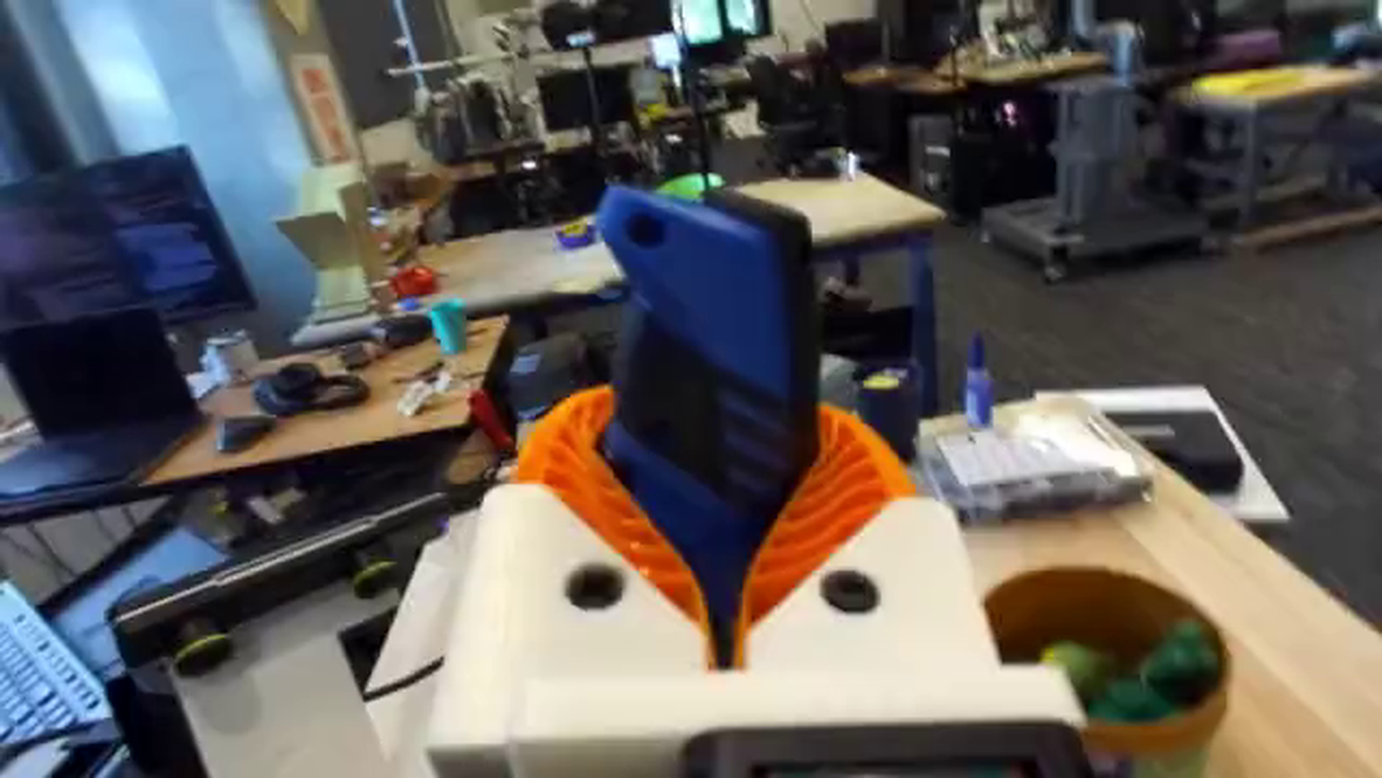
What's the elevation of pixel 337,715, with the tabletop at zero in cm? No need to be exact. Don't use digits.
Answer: Twenty-seven centimetres.
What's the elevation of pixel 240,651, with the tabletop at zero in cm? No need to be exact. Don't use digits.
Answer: Twenty-nine centimetres.
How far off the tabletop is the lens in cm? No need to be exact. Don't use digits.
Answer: Forty-six centimetres.
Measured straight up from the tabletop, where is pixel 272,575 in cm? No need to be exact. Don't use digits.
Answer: Thirty-one centimetres.
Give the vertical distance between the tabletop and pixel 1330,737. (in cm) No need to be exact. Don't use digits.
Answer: Zero centimetres.
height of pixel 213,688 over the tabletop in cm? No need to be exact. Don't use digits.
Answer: Twenty-eight centimetres.
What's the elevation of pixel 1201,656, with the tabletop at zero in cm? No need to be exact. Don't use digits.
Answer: Eight centimetres.
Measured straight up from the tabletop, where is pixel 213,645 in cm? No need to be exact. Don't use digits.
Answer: Thirty centimetres.
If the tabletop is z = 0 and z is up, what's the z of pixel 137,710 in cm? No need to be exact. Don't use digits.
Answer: Twenty-seven centimetres.
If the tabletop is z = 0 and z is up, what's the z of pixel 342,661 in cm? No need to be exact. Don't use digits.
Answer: Twenty-eight centimetres.
